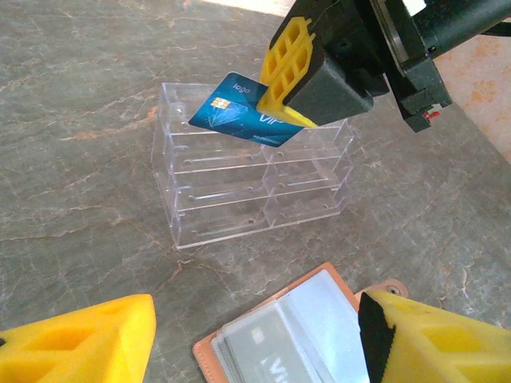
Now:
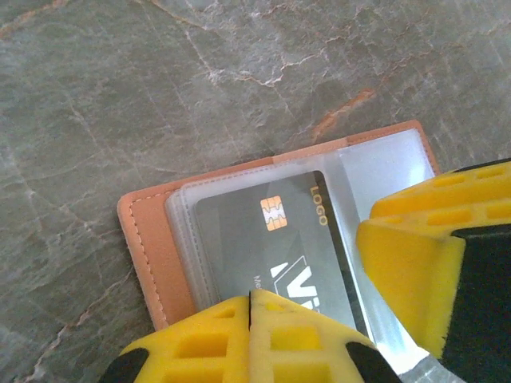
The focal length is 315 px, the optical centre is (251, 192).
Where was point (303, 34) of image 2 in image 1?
[276, 263]
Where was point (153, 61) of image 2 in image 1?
[207, 293]
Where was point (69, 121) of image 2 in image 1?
[176, 326]
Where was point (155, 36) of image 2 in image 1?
[207, 281]
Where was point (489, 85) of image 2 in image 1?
[405, 262]
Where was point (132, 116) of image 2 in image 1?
[199, 321]
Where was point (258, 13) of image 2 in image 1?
[252, 258]
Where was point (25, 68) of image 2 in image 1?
[161, 306]
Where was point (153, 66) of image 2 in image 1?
[207, 296]
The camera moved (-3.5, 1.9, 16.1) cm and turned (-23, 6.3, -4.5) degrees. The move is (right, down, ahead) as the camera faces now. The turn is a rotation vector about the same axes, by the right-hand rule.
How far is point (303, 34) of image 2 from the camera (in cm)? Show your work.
Same point in image 1: (276, 263)
Lens distortion: small
Without the rotation = (276, 263) rotated by (23, -6.3, 4.5) degrees = (240, 135)
Shift in y = 135 - 34 = 101 px
Pixels from centre = 135 - 192 = -57 px
Depth = (focal length * move down - pixels from centre * move ahead) / shift = (315 * 1.9 - (-57) * 16.1) / 101 = (598.5 - (-917.7)) / 101 = 1516.2 / 101 = 15.0 cm
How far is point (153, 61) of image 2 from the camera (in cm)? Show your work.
Same point in image 1: (207, 293)
Lens distortion: small
Without the rotation = (207, 293) rotated by (23, -6.3, 4.5) degrees = (170, 159)
Shift in y = 159 - 61 = 98 px
Pixels from centre = 159 - 192 = -33 px
Depth = (focal length * move down - pixels from centre * move ahead) / shift = (315 * 1.9 - (-33) * 16.1) / 98 = (598.5 - (-531.3)) / 98 = 1129.8 / 98 = 11.5 cm
